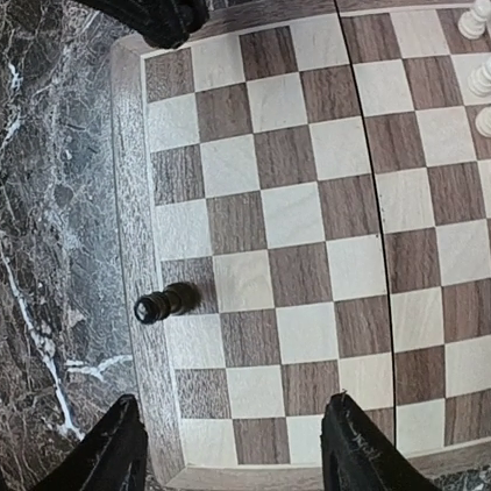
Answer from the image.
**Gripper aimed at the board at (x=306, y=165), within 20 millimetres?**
no

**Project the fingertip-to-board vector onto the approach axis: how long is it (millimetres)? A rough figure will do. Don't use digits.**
one hundred thirty millimetres

